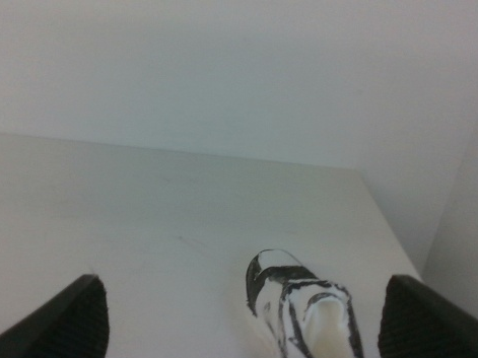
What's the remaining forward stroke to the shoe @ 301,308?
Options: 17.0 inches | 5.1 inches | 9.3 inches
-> 5.1 inches
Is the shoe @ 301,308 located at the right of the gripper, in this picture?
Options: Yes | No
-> Yes
